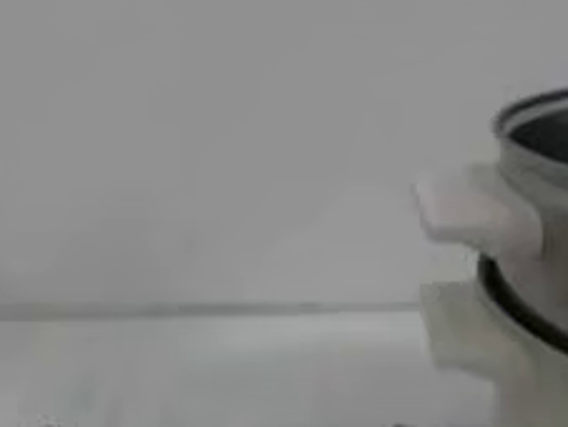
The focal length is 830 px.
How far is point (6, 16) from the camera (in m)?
0.664
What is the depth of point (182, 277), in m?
0.720
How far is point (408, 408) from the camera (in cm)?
56.1
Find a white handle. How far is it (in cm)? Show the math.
Pixel: (476, 214)
Edges: (420, 217), (535, 208)
Size in the image = √((535 − 420)² + (217 − 208)²) = 115 px
Physical size ≈ 4.5 cm
Distance from the camera = focal length × physical size ÷ size in the image = 830 × 4.5 ÷ 115 = 32.5 cm
